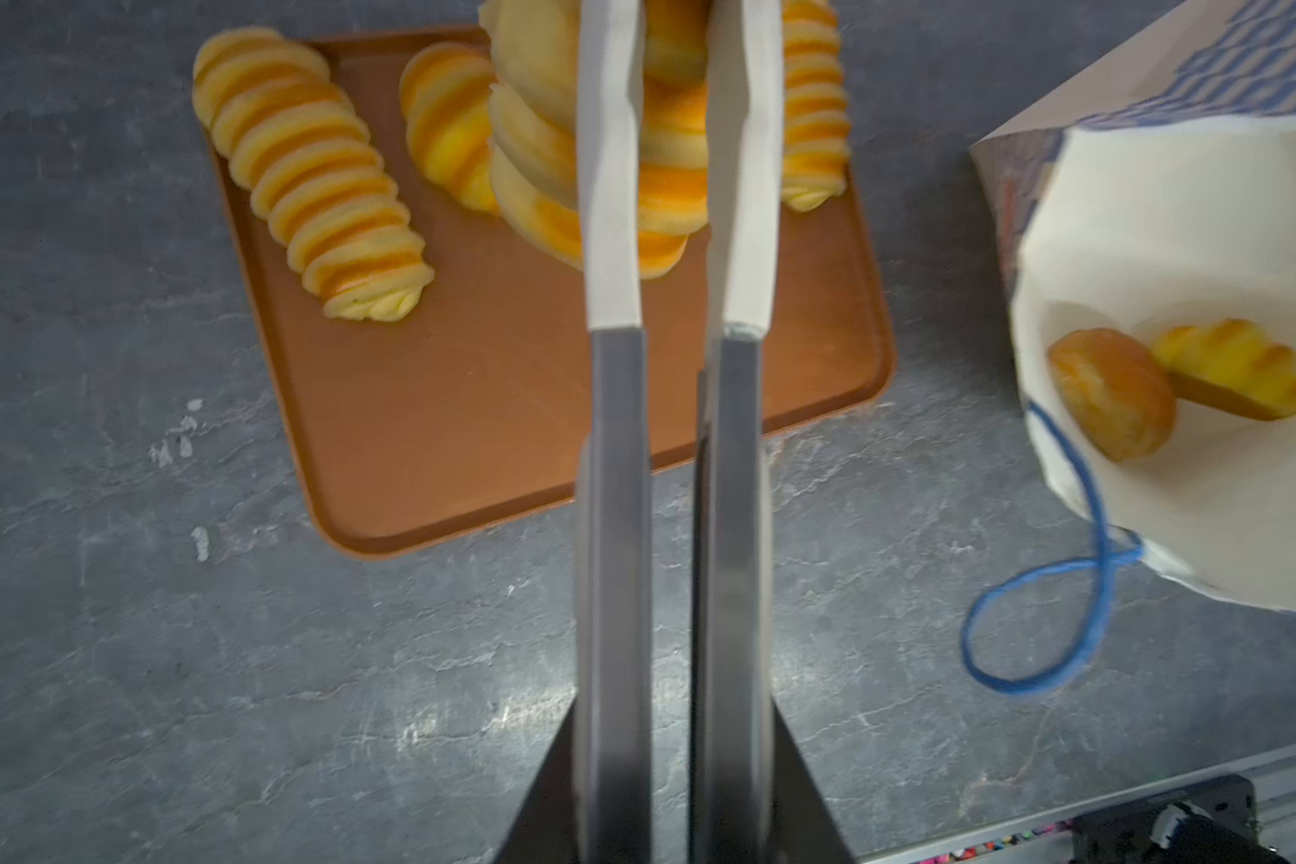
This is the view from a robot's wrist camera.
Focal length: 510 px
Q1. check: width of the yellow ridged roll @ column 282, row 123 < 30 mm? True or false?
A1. false

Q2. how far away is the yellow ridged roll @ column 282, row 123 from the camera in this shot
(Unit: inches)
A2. The depth is 9.8 in.

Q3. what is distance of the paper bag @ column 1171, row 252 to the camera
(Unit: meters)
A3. That's 0.359 m.

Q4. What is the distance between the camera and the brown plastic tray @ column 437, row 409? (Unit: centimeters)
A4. It's roughly 29.7 cm from the lens.

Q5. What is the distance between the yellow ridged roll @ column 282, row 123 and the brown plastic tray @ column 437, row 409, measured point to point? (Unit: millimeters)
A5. I get 149 mm.

